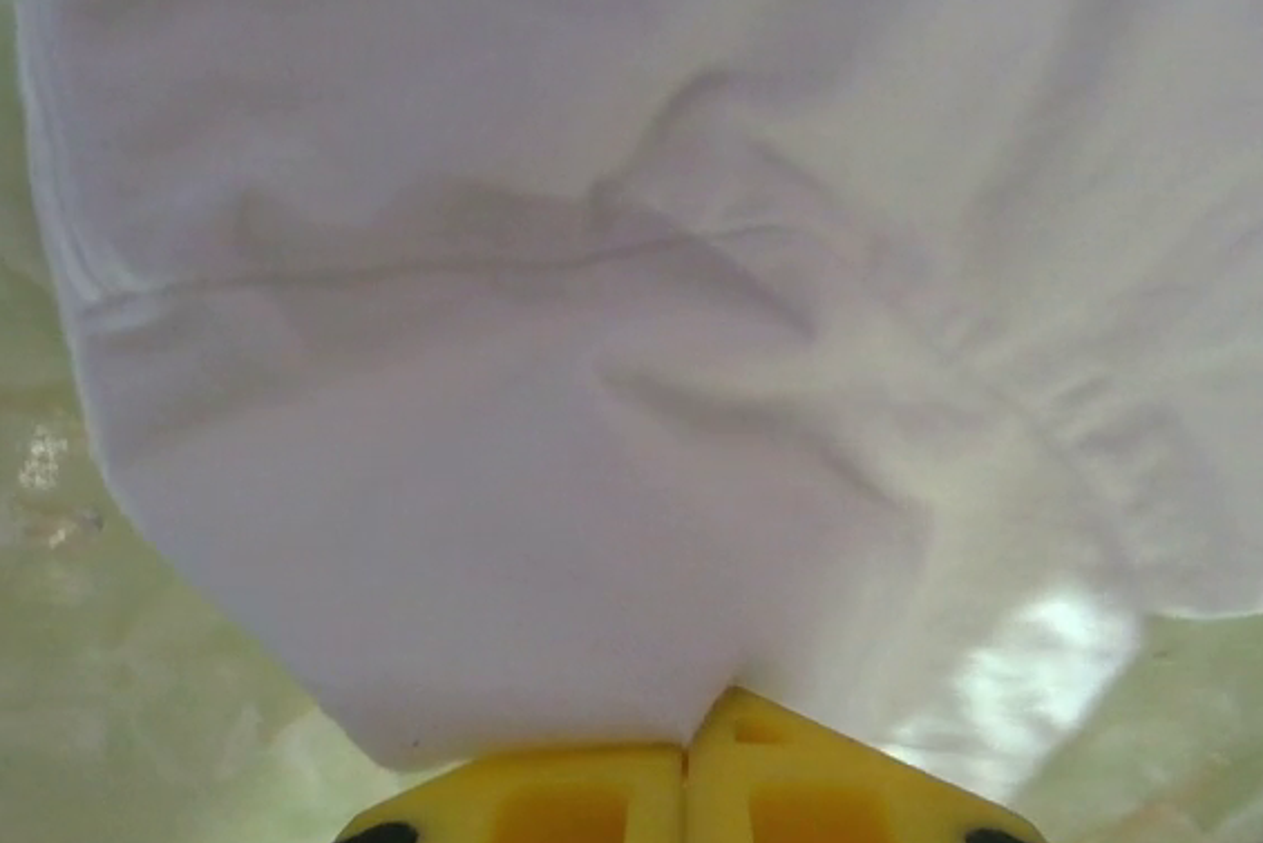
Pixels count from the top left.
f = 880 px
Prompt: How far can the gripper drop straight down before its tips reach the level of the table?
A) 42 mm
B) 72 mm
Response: B

